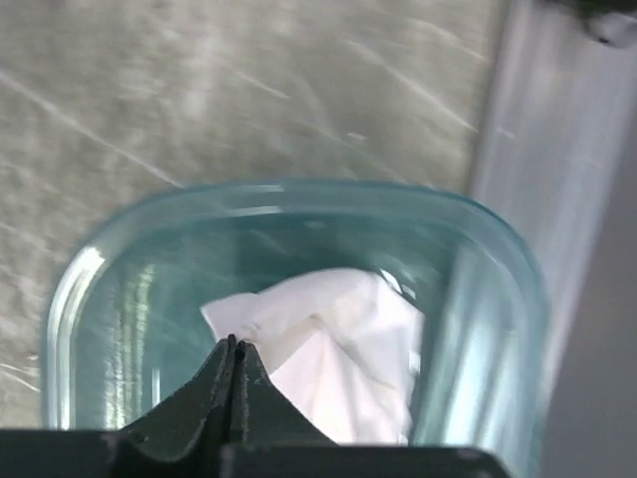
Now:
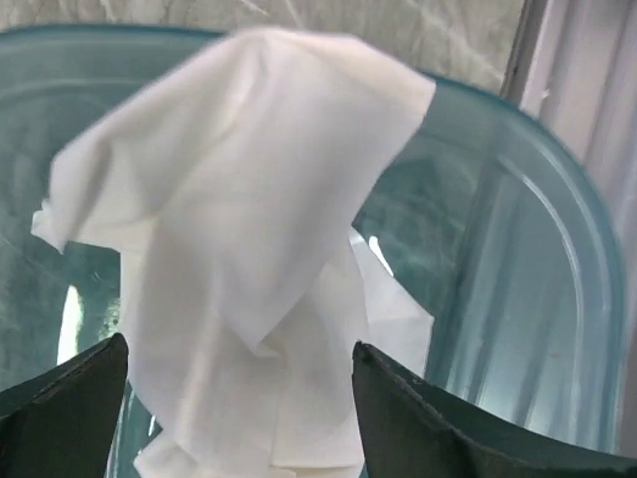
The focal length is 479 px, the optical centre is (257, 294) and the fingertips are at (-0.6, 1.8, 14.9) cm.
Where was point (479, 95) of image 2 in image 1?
[450, 196]
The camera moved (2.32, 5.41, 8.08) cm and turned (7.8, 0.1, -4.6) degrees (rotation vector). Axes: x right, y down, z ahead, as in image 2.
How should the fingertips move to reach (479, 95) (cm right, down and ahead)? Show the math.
Same point in image 1: (450, 196)
Lens distortion: small
With the camera's turn undone = (450, 196) rotated by (-7.8, -0.1, 4.6) degrees = (450, 278)
Disparity in y = 278 - 95 = 183 px
Pixels from centre = 278 - 294 = -16 px
Depth = (focal length * move down - pixels from centre * move ahead) / disparity = (479 * 5.41 - (-16) * 8.08) / 183 = (2591.39 - (-129.28)) / 183 = 2720.67 / 183 = 14.9 cm
Right of the camera = (x - centre x) * depth / focal length = (479 - 257) * 14.9 / 479 = 6.9 cm
Down from the camera = (y - centre y) * depth / focal length = (95 - 294) * 14.9 / 479 = -6.2 cm
From the fingertips = (right, down, depth) - fingertips = (6.9, -6.2, 14.9) - (-0.6, 1.8, 14.9) = (7.5, -8.0, 0.0) cm
Between the fingers? no
